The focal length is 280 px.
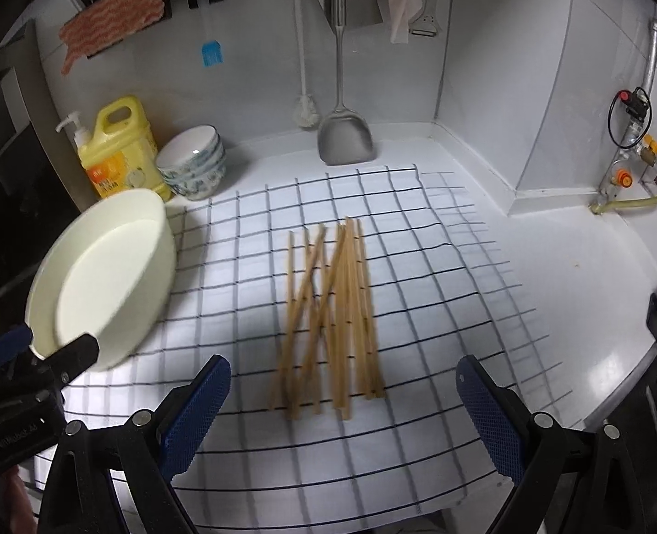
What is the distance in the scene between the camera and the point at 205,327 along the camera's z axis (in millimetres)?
298

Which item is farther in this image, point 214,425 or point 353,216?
point 353,216

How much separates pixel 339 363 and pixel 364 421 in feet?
0.20

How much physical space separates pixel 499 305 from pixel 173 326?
0.40 m

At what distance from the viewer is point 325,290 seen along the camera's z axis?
0.32 meters

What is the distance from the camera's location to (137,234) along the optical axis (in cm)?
37.6

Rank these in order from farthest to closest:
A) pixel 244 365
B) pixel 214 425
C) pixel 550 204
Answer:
1. pixel 550 204
2. pixel 244 365
3. pixel 214 425

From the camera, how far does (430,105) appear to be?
1.655 feet

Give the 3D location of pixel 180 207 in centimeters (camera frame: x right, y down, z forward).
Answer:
(-25.3, -10.5, 42.9)

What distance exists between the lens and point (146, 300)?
0.27m

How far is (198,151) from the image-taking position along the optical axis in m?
0.38

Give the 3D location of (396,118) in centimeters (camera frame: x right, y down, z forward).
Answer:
(13.8, -31.1, 51.9)

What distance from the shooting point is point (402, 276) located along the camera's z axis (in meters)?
0.33

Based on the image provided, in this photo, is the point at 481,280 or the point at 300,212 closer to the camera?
the point at 481,280

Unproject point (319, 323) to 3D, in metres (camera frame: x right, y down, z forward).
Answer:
(-0.010, 0.059, 0.294)

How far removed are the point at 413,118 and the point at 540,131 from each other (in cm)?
29.3

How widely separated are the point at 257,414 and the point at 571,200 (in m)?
0.64

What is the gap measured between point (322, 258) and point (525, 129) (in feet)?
1.19

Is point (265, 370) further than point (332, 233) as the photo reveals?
No

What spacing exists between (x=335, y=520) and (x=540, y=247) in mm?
449

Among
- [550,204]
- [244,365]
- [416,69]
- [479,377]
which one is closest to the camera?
[479,377]

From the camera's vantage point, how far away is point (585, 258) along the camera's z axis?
0.33m

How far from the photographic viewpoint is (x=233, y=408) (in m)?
0.24
